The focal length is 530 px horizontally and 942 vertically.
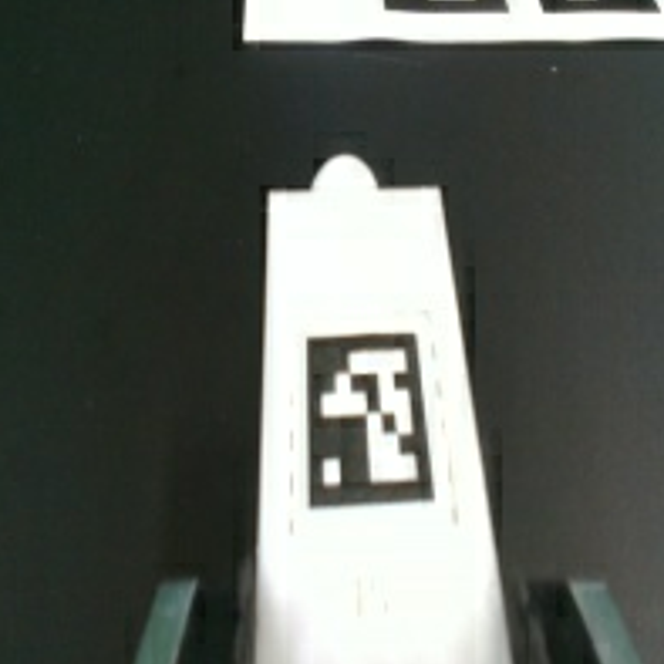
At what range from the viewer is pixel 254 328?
0.14 metres

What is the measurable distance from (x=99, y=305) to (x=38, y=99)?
6.2cm

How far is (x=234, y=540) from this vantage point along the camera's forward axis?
0.12 metres

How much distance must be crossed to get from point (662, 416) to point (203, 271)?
12.0 cm

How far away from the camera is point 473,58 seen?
0.628ft

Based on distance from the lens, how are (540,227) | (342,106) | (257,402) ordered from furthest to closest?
(342,106)
(540,227)
(257,402)

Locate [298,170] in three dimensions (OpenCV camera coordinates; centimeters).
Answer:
(-1.0, -2.8, 16.5)

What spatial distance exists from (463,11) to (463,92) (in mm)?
30

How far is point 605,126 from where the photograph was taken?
0.18 metres

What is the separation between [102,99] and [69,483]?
3.36 inches

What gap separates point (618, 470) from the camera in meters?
0.12

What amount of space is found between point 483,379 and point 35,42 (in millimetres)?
165

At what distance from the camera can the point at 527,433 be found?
12.8cm

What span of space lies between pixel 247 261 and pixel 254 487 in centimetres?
4.2

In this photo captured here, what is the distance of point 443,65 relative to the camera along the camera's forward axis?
18.9cm

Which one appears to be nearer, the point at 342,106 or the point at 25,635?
the point at 25,635

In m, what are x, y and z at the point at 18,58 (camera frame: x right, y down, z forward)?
(-0.107, -0.052, 0.185)

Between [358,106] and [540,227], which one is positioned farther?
[358,106]

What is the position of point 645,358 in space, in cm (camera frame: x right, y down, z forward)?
(8.2, 0.4, 13.8)

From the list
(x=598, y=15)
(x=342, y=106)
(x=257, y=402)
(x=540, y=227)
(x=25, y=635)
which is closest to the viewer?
(x=25, y=635)

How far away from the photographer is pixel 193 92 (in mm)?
180

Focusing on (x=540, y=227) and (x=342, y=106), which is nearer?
(x=540, y=227)

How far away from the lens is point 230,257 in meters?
0.15
